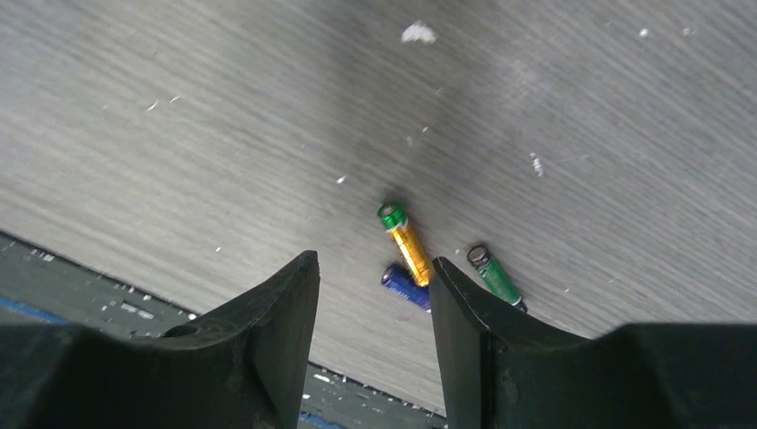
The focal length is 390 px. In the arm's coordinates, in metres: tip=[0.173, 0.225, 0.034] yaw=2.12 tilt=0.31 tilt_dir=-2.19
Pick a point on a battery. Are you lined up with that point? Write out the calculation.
Battery: pixel (393, 214)
Spot straight below the gripper: (380, 223)
Gap right in the image ~ 0.006 m
Gap up in the image ~ 0.009 m
Image right, in the arm's axes = (cos(yaw), sin(yaw)) = (cos(2.12), sin(2.12)) = (-0.522, 0.853)
Image up, in the arm's axes = (-sin(yaw), cos(yaw)) = (-0.853, -0.522)
Move = gap right * image right + gap up * image up = 0.006 * (-0.522, 0.853) + 0.009 * (-0.853, -0.522) = (-0.011, 0.000) m
Goal = tip + move = (0.173, 0.225) + (-0.011, 0.000) = (0.162, 0.225) m
Length of the move = sqrt((-0.011)**2 + 0.000**2) = 0.011 m
Lined up (within 0.02 m)? 0.011 < 0.02, so yes
